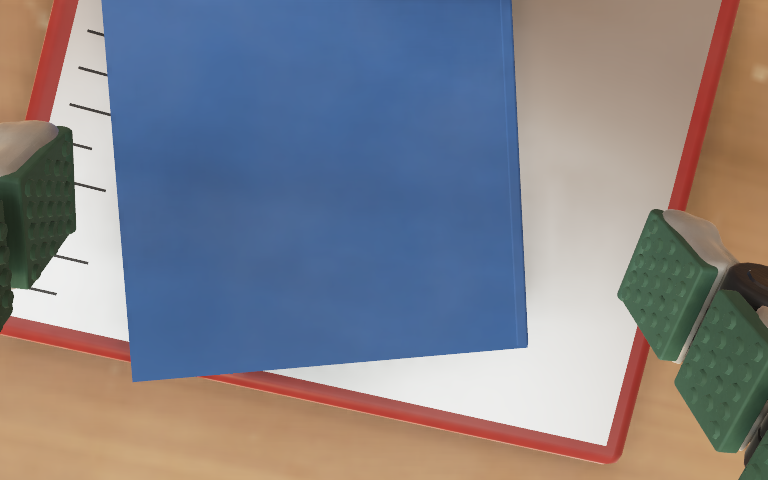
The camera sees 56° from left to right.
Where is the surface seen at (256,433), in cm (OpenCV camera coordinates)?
(-3.9, 5.9, 22.0)

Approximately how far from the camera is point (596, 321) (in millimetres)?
212

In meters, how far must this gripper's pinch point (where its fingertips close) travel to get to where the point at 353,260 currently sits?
0.043

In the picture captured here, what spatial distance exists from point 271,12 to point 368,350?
9.2cm

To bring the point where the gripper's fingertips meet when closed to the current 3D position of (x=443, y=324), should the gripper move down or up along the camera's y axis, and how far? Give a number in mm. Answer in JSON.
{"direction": "down", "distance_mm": 28}

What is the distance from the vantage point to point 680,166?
213mm

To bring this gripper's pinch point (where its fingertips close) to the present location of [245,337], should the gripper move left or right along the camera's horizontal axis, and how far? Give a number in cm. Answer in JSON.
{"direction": "left", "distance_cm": 3.3}

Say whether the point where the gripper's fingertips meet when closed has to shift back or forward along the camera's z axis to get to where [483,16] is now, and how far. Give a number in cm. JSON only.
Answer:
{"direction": "forward", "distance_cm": 4.2}

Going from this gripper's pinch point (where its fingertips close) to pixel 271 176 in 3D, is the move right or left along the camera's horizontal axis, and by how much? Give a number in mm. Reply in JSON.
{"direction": "left", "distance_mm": 26}

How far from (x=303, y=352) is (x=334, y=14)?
0.291 feet

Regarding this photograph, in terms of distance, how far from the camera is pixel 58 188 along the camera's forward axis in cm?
13.3

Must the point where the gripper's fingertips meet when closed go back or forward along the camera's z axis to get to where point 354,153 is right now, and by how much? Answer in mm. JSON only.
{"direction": "forward", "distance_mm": 40}

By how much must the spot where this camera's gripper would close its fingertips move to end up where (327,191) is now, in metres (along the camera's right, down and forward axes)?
(-0.011, -0.008, 0.039)

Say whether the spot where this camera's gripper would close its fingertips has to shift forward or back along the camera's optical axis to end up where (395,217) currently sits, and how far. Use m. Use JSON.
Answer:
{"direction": "forward", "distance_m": 0.042}

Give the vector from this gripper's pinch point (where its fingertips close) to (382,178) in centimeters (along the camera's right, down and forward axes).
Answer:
(0.3, -1.1, 4.1)

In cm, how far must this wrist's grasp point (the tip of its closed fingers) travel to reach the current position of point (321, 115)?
4.9

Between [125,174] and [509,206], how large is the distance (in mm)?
100

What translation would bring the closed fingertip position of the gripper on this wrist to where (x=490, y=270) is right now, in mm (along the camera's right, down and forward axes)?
(32, 13, 46)

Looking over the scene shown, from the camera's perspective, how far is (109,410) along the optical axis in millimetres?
214

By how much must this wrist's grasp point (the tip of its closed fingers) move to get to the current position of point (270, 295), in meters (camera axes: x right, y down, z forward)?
(-0.026, 0.019, 0.039)
